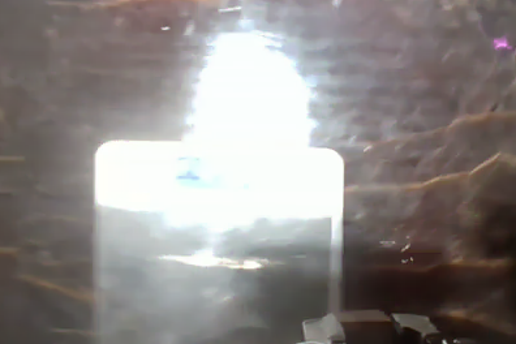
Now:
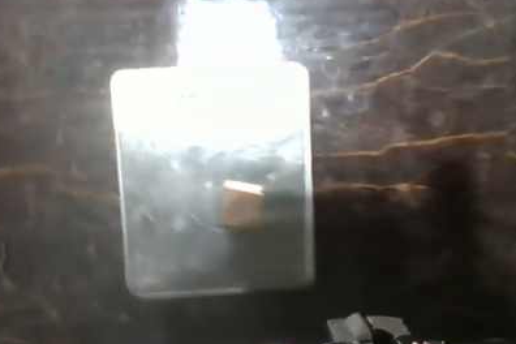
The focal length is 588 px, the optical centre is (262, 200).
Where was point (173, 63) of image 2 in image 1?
[178, 136]
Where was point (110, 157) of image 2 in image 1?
[87, 243]
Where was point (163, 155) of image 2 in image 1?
[154, 248]
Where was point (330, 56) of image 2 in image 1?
[371, 147]
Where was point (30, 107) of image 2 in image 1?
[0, 173]
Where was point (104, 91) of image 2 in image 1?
[89, 163]
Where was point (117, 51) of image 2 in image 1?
[113, 116]
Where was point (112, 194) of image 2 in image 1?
[86, 290]
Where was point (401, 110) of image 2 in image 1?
[456, 219]
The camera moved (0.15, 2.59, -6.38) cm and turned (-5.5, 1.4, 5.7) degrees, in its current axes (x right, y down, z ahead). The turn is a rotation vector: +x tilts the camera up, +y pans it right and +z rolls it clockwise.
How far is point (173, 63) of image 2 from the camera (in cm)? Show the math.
Same point in image 1: (178, 136)
Lens distortion: small
With the camera's turn undone = (178, 136) rotated by (5.5, -1.4, -5.7) degrees = (153, 87)
Shift in y = 87 − 63 = 24 px
Pixels from centre = 87 − 200 = -113 px
Depth = (focal length × move down − pixels from centre × move ahead) ÷ shift = (588 × 2.59 − (-113) × (-6.38)) ÷ 24 = (1522.92 − 720.94) ÷ 24 = 801.98 ÷ 24 = 33.4 cm
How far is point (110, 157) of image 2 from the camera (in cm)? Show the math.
Same point in image 1: (87, 243)
Lens distortion: small
With the camera's turn undone = (87, 243) rotated by (5.5, -1.4, -5.7) degrees = (74, 205)
Shift in y = 205 − 157 = 48 px
Pixels from centre = 205 − 200 = 5 px
Depth = (focal length × move down − pixels from centre × move ahead) ÷ shift = (588 × 2.59 − 5 × (-6.38)) ÷ 48 = (1522.92 − (-31.9)) ÷ 48 = 1554.82 ÷ 48 = 32.4 cm
